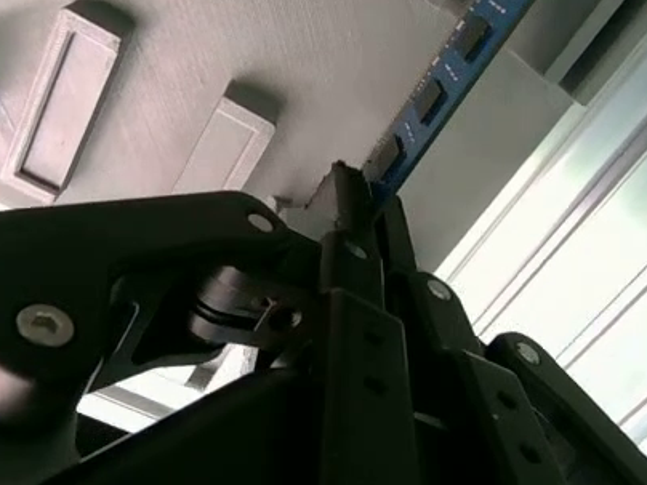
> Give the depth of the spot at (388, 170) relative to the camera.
156 millimetres
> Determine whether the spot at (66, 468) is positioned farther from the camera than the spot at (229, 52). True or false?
false
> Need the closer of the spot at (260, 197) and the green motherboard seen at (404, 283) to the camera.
I can't spot any green motherboard.
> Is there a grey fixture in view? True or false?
true
